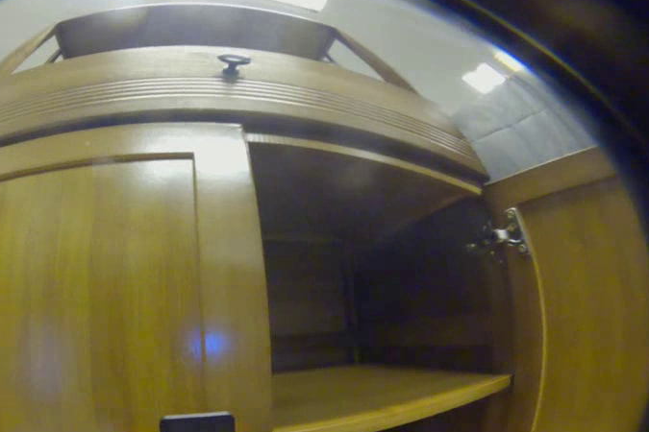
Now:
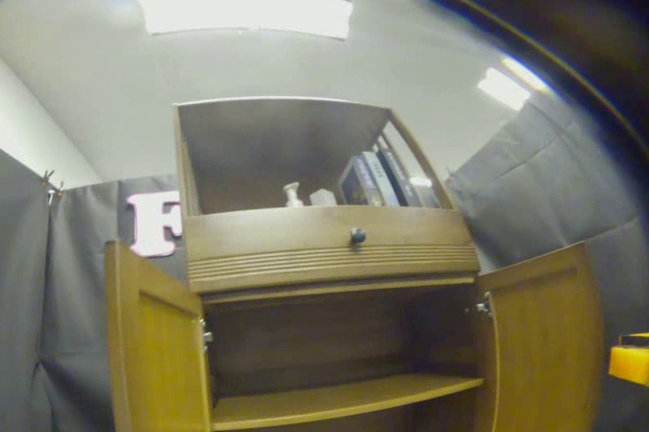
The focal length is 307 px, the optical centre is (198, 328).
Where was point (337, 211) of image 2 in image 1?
moved
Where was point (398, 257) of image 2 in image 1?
moved
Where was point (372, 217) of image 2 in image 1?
moved
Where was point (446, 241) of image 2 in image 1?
moved
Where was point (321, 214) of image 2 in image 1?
moved
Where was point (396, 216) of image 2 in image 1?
moved
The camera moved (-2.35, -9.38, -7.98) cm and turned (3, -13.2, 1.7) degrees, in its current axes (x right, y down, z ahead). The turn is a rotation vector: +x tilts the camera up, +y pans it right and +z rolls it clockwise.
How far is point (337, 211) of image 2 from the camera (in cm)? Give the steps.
Match in image 1: it moved, so can't triangulate
Depth by eye ≈ 9.8 cm
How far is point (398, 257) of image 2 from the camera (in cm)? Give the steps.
Match in image 1: it moved, so can't triangulate
Depth by eye ≈ 9.2 cm
